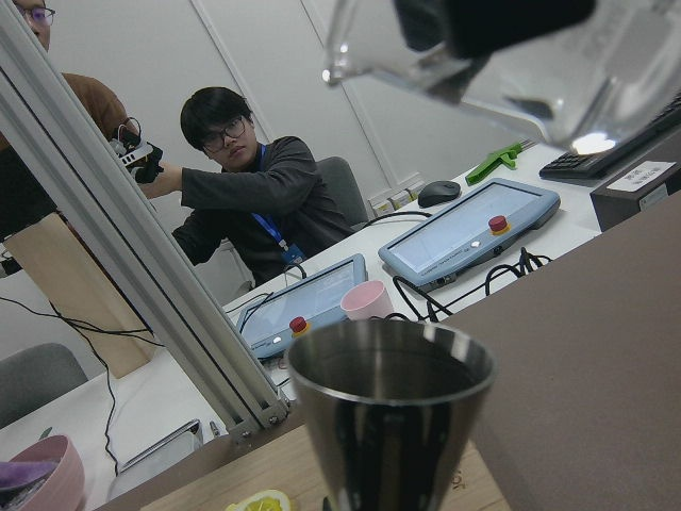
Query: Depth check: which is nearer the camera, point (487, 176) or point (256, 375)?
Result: point (256, 375)
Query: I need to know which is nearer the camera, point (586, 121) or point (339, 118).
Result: point (586, 121)
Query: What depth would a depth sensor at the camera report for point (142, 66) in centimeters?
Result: 210.9 cm
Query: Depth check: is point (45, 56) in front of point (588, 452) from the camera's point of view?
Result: nope
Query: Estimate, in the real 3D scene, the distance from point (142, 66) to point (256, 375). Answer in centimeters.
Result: 200.0 cm
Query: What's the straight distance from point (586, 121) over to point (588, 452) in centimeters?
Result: 28.1 cm
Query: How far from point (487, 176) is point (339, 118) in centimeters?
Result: 131.7 cm
